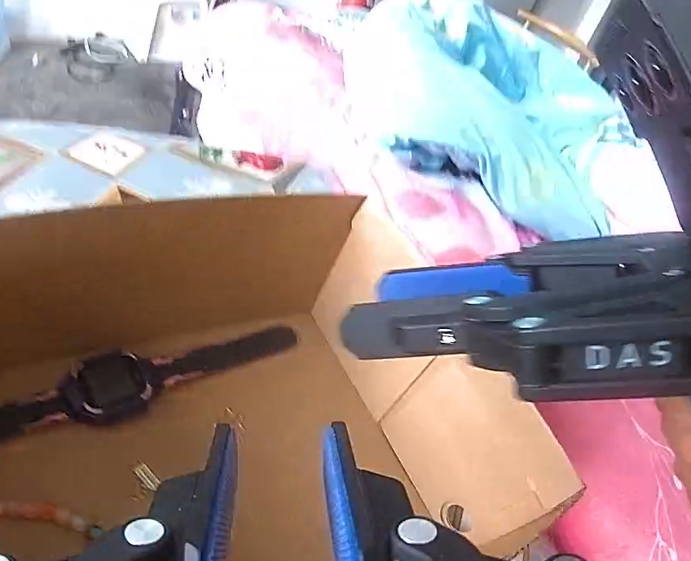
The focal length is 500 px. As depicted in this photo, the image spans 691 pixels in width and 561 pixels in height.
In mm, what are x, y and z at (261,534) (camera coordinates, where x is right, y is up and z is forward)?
(-45, -143, 253)

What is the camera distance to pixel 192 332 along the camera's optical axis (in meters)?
0.332

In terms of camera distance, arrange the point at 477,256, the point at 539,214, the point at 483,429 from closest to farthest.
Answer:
the point at 483,429 → the point at 477,256 → the point at 539,214

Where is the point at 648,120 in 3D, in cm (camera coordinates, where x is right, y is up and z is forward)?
(10.2, 5.4, 13.9)

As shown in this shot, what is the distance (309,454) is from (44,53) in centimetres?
194.0

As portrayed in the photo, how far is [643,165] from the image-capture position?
0.582m

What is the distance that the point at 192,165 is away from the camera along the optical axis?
0.470 meters

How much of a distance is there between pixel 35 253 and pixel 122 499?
14.0 cm

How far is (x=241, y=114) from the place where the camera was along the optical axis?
68.1cm

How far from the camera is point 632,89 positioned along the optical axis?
0.467 ft

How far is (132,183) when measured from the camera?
1.371ft

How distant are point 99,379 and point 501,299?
23.1 cm

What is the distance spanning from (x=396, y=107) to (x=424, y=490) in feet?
1.182

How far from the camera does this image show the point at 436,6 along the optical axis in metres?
0.579

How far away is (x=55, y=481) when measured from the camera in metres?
0.221

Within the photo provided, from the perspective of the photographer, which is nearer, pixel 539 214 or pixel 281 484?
pixel 281 484

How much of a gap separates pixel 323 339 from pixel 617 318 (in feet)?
0.933

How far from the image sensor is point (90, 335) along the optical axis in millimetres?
279

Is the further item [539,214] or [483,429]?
[539,214]

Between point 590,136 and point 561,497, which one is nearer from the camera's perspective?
point 561,497

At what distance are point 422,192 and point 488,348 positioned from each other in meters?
0.419

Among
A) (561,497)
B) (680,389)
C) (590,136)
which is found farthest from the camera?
(590,136)

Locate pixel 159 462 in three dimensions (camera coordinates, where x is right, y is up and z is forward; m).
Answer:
(-0.105, -0.104, 0.257)
